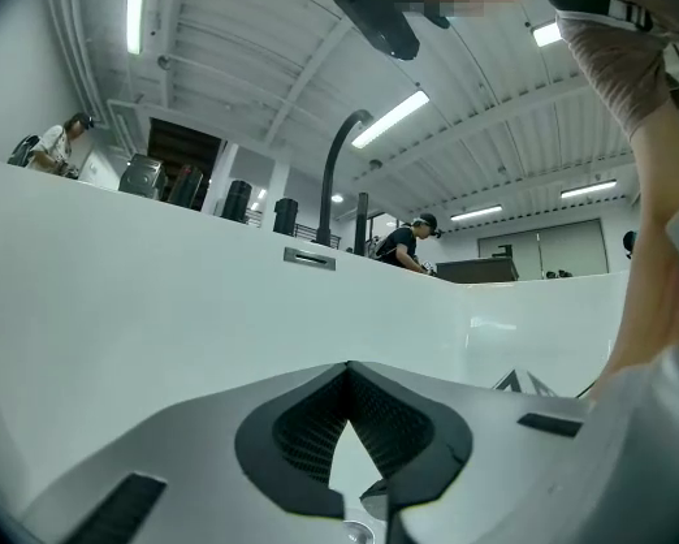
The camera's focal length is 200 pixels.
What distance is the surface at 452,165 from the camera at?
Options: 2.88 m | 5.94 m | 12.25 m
2.88 m
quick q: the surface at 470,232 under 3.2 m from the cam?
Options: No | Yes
No
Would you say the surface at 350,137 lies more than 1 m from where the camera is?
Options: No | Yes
Yes
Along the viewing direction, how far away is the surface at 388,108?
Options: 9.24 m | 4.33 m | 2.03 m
2.03 m
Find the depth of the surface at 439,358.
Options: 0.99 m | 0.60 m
0.60 m
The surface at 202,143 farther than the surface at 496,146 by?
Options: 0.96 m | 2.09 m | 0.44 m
0.44 m
